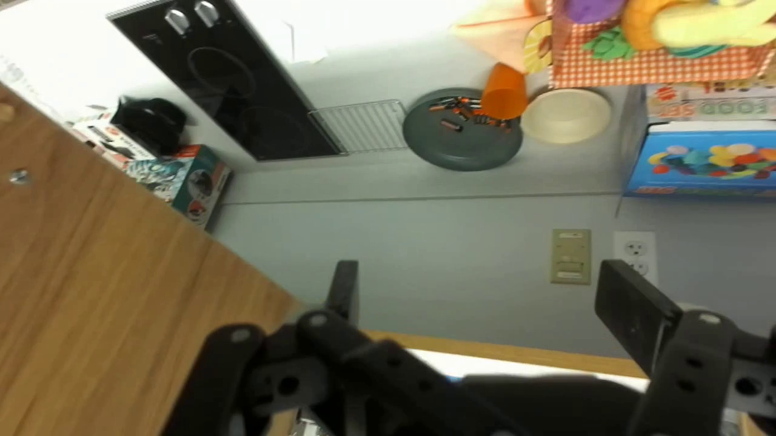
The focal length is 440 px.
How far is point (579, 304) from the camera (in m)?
0.821
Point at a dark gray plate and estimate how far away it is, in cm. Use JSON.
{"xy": [478, 149], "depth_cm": 98.8}
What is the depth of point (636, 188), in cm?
73.8
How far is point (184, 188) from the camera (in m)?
1.210
